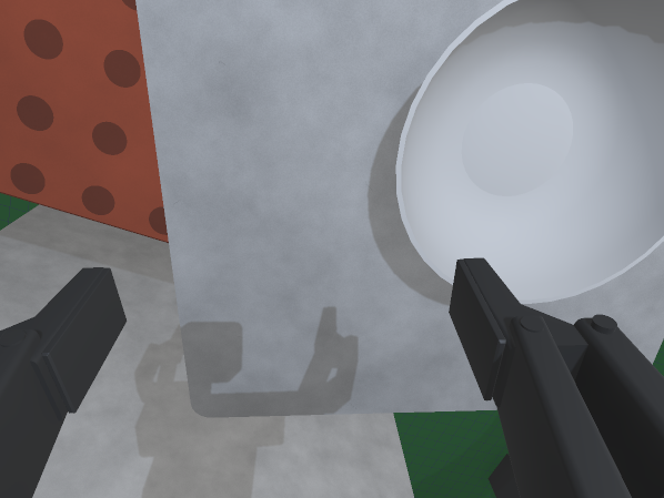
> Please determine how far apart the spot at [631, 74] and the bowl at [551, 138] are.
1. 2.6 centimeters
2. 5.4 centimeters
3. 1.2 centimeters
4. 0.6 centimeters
2
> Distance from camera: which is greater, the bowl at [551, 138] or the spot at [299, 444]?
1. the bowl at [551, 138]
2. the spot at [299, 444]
2
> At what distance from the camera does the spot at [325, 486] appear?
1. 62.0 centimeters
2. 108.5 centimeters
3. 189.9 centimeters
1
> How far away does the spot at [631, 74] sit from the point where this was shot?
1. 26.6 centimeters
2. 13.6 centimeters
1
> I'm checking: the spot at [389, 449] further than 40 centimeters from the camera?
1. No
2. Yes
2
